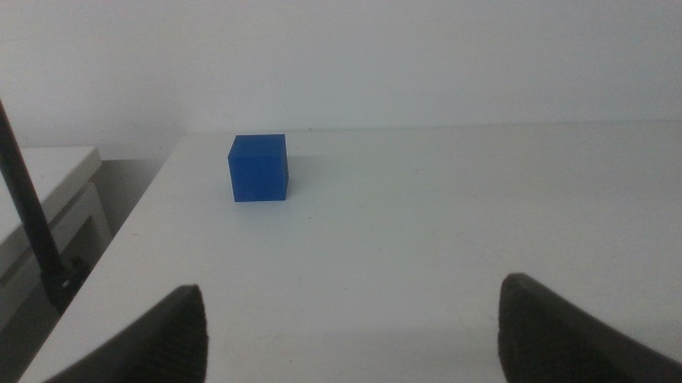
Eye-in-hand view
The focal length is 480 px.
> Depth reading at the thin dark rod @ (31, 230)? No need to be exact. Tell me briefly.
The camera is 0.45 metres from the thin dark rod @ (31, 230).
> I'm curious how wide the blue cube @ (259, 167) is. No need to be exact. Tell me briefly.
About 0.06 metres across.
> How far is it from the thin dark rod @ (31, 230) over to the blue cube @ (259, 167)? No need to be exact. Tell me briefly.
About 0.22 metres, straight-line.
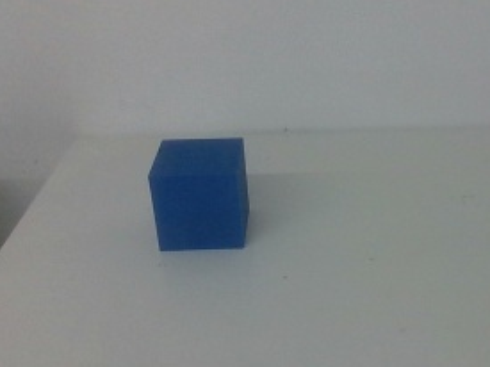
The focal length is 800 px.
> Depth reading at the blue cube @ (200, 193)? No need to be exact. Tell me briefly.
The camera is 0.47 metres from the blue cube @ (200, 193).
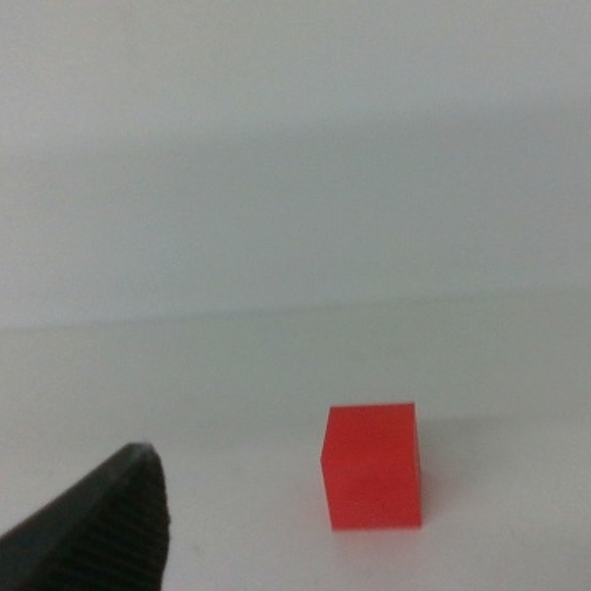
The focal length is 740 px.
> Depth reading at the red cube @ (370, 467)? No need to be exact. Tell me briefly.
The camera is 0.38 metres from the red cube @ (370, 467).
